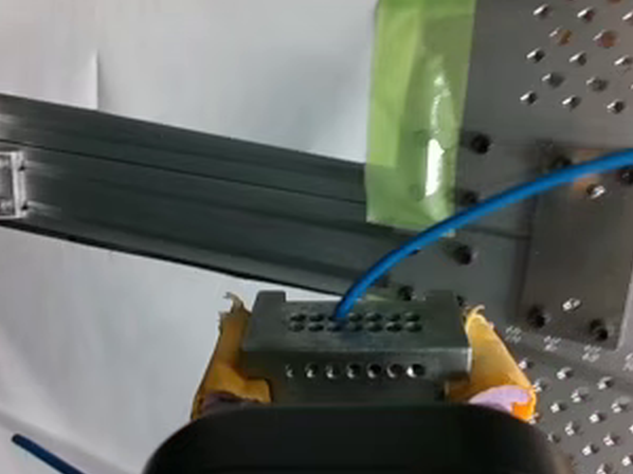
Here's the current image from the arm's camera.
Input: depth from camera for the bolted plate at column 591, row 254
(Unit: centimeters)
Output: 31.0
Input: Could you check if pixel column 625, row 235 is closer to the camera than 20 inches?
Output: Yes
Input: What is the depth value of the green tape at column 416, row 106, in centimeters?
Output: 33.1
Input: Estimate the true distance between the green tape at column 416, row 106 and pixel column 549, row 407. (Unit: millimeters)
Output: 177
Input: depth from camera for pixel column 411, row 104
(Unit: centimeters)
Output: 33.2
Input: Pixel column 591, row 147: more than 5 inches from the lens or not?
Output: Yes
